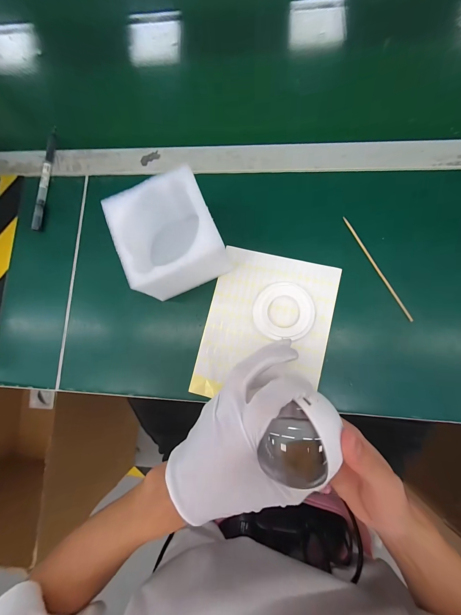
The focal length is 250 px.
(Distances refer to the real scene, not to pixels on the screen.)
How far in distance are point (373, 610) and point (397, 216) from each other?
46.8cm

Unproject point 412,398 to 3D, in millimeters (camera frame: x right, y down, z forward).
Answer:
(292, 145, 402)

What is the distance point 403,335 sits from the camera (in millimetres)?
410

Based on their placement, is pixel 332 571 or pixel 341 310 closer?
pixel 332 571

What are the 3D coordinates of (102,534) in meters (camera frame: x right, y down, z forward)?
(-0.128, 0.226, 0.250)

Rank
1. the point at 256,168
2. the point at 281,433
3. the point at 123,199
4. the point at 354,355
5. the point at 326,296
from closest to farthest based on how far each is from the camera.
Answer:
1. the point at 281,433
2. the point at 123,199
3. the point at 326,296
4. the point at 256,168
5. the point at 354,355

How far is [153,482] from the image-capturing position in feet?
0.774

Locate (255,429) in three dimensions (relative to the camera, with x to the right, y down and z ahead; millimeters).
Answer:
(19, 93, 190)

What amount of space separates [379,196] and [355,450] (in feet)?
1.157

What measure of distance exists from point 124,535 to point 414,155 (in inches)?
21.47

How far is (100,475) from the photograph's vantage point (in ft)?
2.135

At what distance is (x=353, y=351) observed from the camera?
453mm

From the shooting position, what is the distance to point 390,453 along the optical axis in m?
0.516

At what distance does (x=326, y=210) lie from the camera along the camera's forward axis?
39.9 centimetres

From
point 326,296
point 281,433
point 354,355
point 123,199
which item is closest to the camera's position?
point 281,433

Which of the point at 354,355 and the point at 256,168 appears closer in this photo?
the point at 256,168

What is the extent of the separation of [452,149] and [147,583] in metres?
0.606

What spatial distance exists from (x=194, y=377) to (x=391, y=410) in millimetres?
339

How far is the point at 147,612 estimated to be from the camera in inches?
8.77

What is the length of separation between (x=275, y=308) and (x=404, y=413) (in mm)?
298

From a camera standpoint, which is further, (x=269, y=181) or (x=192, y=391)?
(x=269, y=181)

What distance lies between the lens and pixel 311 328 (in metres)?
0.300

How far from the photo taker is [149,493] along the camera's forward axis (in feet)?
0.765
